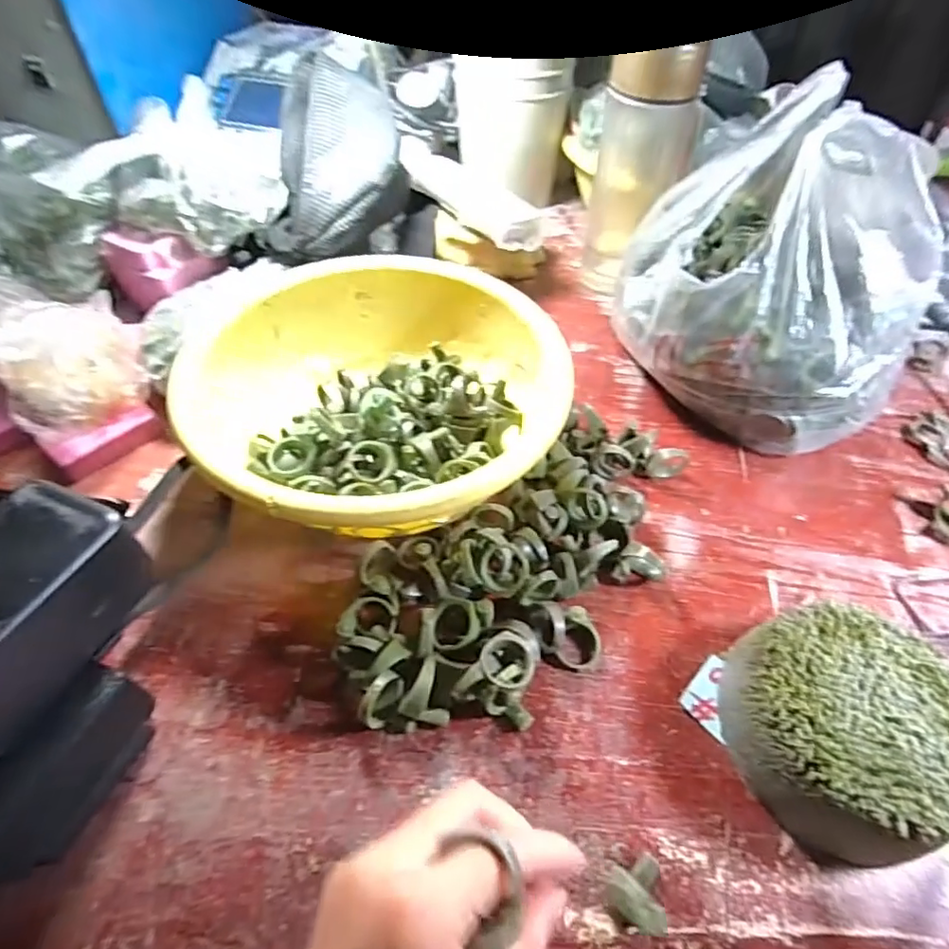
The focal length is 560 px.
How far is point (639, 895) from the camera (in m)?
0.224
